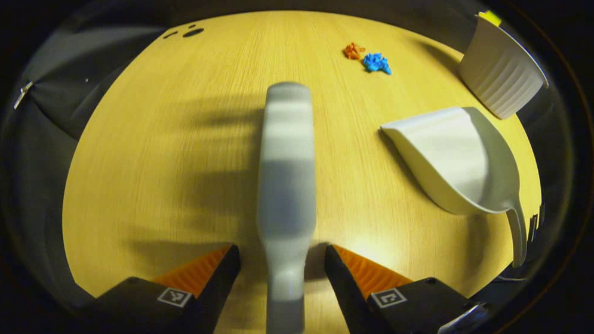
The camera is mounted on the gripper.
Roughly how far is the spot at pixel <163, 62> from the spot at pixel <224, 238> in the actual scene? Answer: around 13.9in
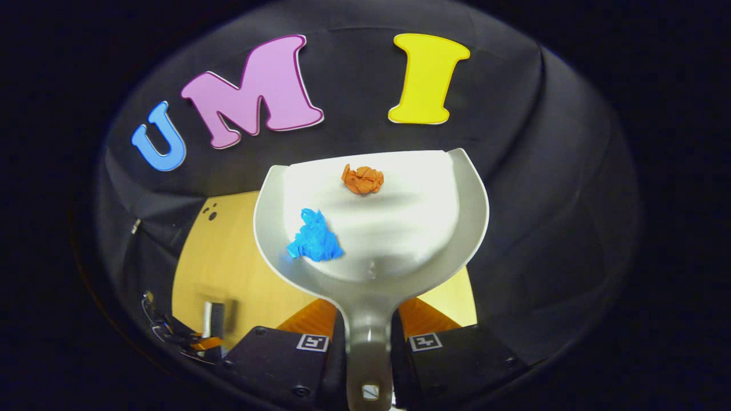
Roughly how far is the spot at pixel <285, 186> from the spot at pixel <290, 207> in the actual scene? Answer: around 1.1in
